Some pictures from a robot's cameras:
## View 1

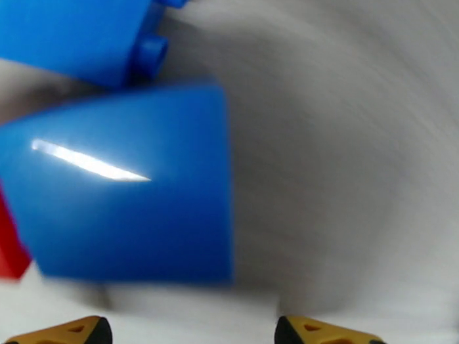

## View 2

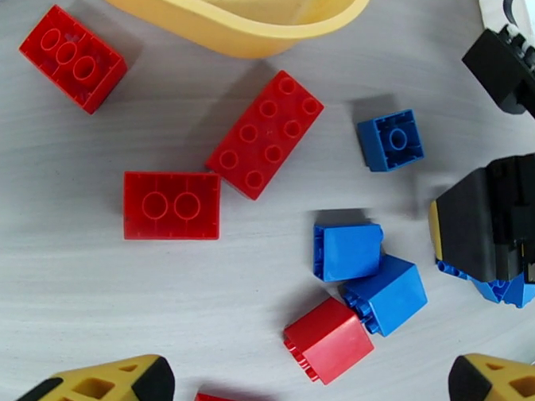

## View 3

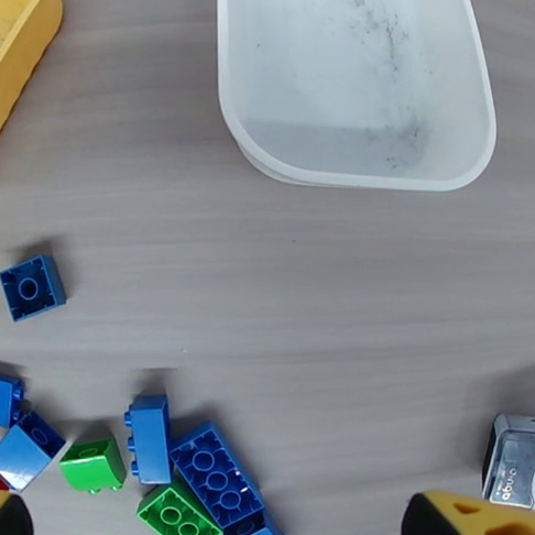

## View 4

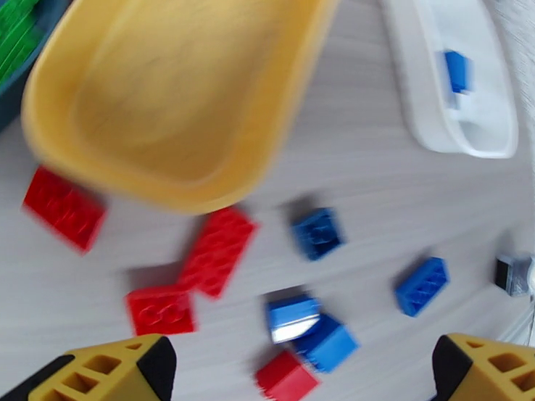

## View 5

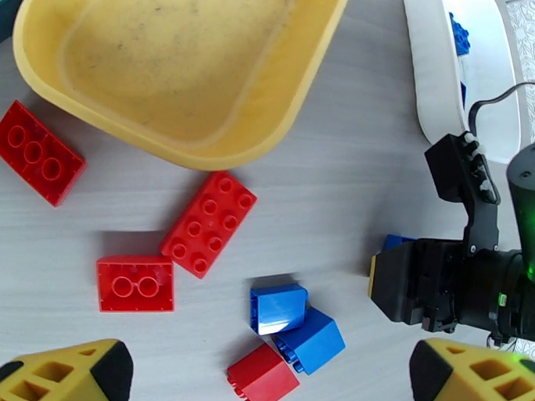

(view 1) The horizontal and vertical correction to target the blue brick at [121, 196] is 0.5 inches to the left and 2.7 inches up.
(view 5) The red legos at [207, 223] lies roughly 4.8 inches from the fingertips.
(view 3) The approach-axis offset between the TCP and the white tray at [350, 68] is 10.2 inches.
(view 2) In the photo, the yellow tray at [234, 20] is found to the left of the gripper.
